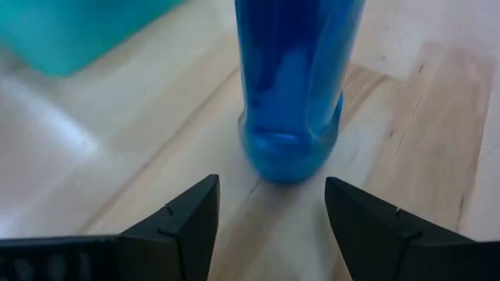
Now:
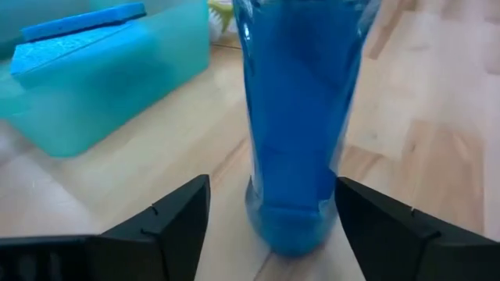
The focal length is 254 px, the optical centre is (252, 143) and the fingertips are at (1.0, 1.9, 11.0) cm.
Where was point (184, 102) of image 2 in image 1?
[181, 23]
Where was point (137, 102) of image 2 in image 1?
[131, 19]
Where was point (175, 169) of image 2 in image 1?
[173, 91]
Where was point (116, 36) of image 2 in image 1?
out of view
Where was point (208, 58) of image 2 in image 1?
out of view
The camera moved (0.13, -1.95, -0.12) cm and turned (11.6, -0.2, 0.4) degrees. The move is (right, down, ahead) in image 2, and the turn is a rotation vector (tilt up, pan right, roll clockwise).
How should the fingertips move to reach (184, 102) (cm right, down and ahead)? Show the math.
Match in image 1: (181, 23)
Lens distortion: small, but the parallax is too slight for a reliable depth
Depth ≈ 23.1 cm
Right of the camera = (x - centre x) × depth / focal length = (184 - 252) × 23.1 / 254 = -6.2 cm
Down from the camera = (y - centre y) × depth / focal length = (102 - 143) × 23.1 / 254 = -3.7 cm
From the fingertips = (right, down, depth) - fingertips = (-6.2, -3.7, 23.1) - (1.0, 1.9, 11.0) = (-7.2, -5.6, 12.1) cm
If I closed now, would that point be between the fingertips? no
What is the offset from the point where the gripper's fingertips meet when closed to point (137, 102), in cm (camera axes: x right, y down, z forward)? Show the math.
Match in image 1: (131, 19)
Lens distortion: small
Without the rotation = (131, 19) rotated by (-11.6, 0.2, -0.4) degrees = (140, 79)
Disparity in y = 79 - 102 = -23 px
Pixels from centre = 79 - 143 = -64 px
Depth = (focal length × move down - pixels from centre × move ahead) / disparity = (254 × (-1.95) - (-64) × (-0.12)) / (-23) = (-495.3 - 7.68) / (-23) = -502.98 / (-23) = 21.9 cm
Right of the camera = (x - centre x) × depth / focal length = (137 - 252) × 21.9 / 254 = -9.9 cm
Down from the camera = (y - centre y) × depth / focal length = (102 - 143) × 21.9 / 254 = -3.5 cm
From the fingertips = (right, down, depth) - fingertips = (-9.9, -3.5, 21.9) - (1.0, 1.9, 11.0) = (-10.9, -5.4, 10.9) cm
If I closed now, would that point be between the fingertips? no
